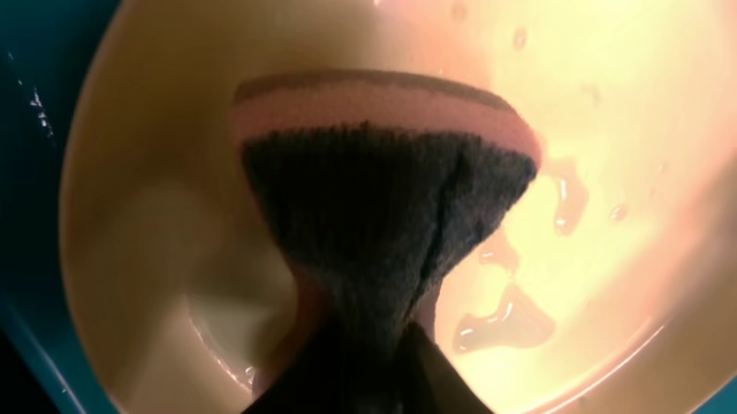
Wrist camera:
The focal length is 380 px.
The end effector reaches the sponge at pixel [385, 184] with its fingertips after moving 0.004m to the right, 0.047m up and 0.009m back.
